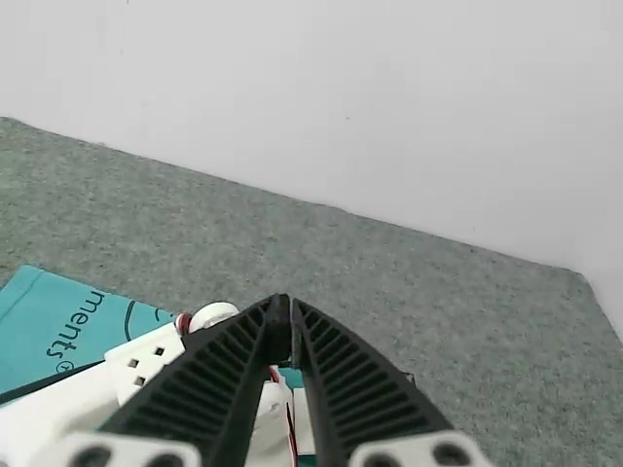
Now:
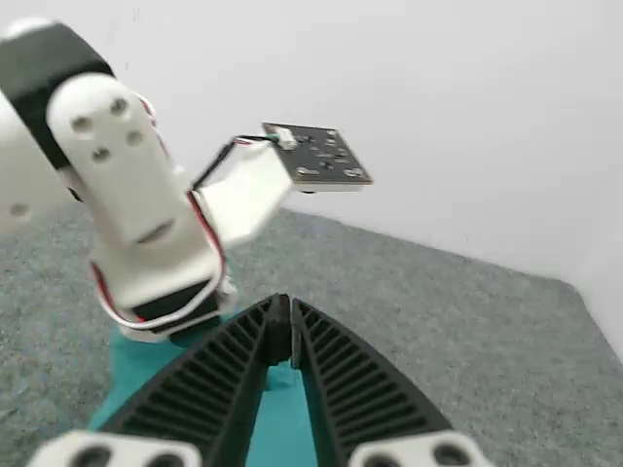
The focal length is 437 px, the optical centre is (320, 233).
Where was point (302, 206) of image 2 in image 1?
[305, 195]
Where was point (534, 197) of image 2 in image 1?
[546, 185]
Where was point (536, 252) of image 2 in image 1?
[546, 241]
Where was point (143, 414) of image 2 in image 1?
on the gripper
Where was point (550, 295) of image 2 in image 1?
[558, 285]
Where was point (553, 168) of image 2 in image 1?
[566, 156]
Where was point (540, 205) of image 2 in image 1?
[551, 194]
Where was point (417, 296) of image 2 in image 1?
[421, 288]
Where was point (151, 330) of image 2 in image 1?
moved
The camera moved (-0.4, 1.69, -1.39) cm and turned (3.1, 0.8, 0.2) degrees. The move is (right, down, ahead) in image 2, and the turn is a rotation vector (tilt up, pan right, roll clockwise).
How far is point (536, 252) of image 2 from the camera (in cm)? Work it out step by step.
Same point in image 1: (546, 241)
Lens distortion: small
Without the rotation = (546, 241) rotated by (-3.1, -0.8, -0.2) degrees = (539, 264)
Disparity in y = 264 − 252 = 12 px
Pixels from centre = 264 − 233 = 31 px
Depth = (focal length × move down − pixels from centre × move ahead) ÷ disparity = (437 × 1.69 − 31 × (-1.39)) ÷ 12 = (738.53 − (-43.09)) ÷ 12 = 781.62 ÷ 12 = 65.1 cm
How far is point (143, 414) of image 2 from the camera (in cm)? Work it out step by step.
Same point in image 1: it moves with the camera, so can't triangulate
Estimated depth ≈ 8.3 cm
